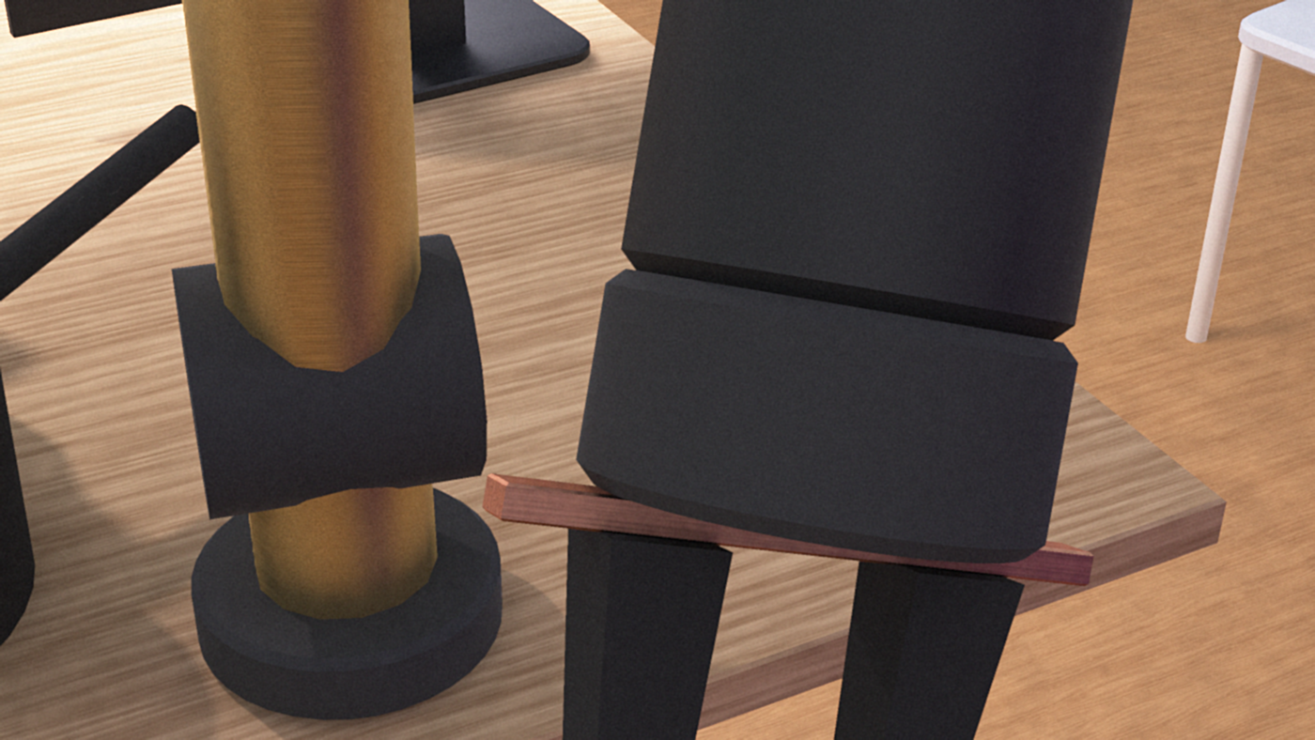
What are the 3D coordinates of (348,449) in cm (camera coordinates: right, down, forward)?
(-12.2, 3.1, 75.5)

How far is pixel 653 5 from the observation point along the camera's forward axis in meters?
3.587

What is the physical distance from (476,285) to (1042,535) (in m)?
0.837

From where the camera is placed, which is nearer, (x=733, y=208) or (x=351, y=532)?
(x=733, y=208)

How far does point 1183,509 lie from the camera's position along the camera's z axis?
0.946m

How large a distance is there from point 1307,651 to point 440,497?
57.92 inches

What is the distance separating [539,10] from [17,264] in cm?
61.4

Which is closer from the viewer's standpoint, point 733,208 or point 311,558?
point 733,208

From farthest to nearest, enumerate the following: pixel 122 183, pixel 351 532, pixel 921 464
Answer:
1. pixel 122 183
2. pixel 351 532
3. pixel 921 464

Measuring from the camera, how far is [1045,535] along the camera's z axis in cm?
30.4

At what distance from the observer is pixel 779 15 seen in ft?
0.923

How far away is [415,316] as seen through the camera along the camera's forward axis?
0.755 metres

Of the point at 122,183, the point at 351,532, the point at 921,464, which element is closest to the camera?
the point at 921,464

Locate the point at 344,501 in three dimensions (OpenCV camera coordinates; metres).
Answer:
(-0.128, 0.054, 0.783)

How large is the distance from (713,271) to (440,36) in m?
1.116

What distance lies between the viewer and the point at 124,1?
4.123 ft

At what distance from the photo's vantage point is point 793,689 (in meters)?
0.869

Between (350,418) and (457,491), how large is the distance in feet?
0.676

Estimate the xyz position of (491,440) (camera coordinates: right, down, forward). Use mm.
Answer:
(-85, 37, 987)

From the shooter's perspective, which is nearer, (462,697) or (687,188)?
(687,188)

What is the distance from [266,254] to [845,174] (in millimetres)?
467

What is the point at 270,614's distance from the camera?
818 mm

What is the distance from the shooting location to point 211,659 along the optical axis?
0.826m
